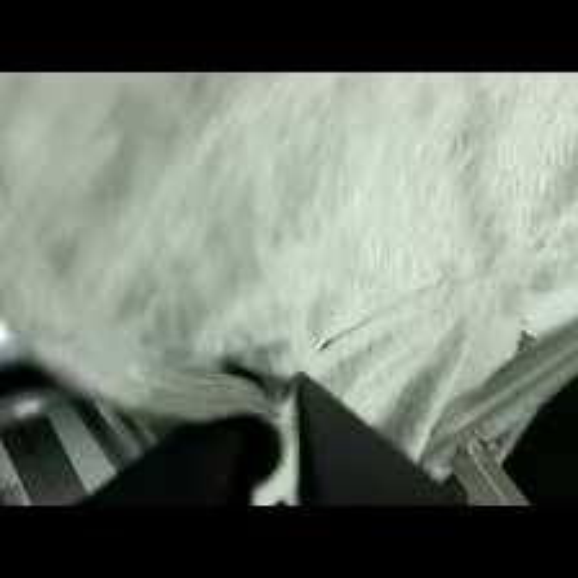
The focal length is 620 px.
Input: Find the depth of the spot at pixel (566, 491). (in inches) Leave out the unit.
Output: 18.6
